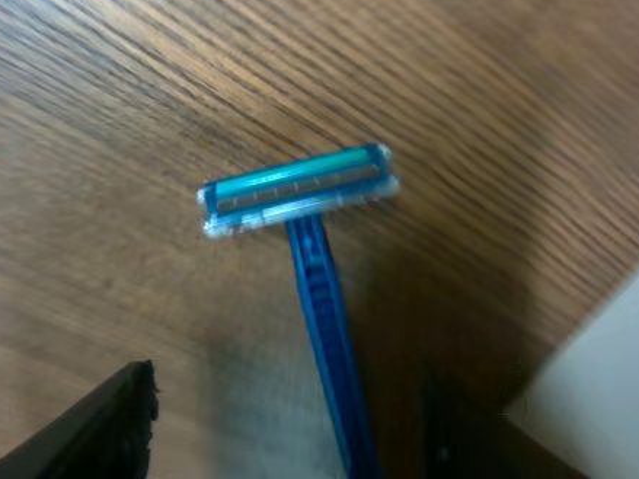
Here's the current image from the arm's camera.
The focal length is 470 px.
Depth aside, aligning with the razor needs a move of 0.00 m to the left and 0.03 m up.
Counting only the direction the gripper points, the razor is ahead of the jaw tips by 0.04 m.
